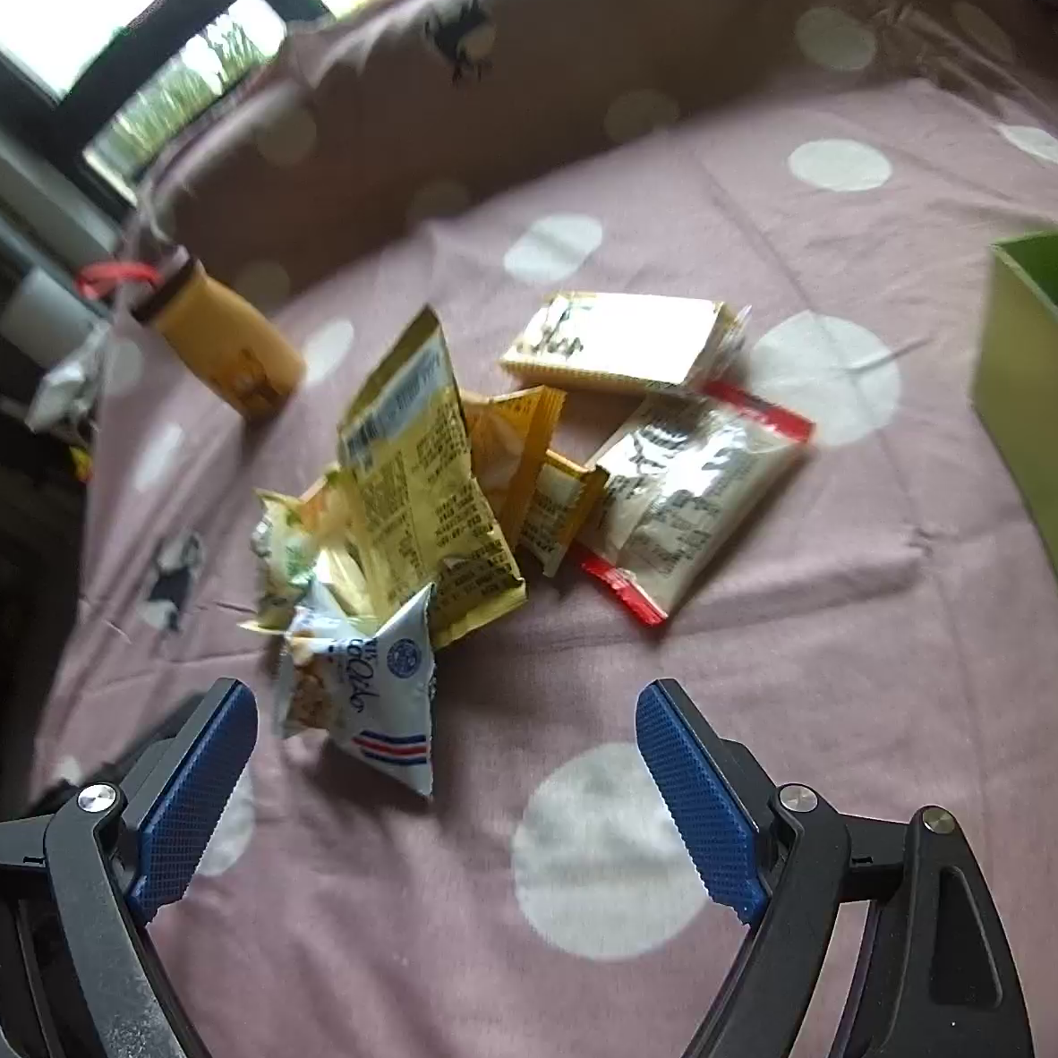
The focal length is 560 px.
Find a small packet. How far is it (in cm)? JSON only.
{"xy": [507, 429], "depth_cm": 19.7}
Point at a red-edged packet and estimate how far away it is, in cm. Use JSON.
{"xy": [692, 465], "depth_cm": 18.0}
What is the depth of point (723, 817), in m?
0.07
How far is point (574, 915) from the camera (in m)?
0.14
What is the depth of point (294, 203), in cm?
45.0
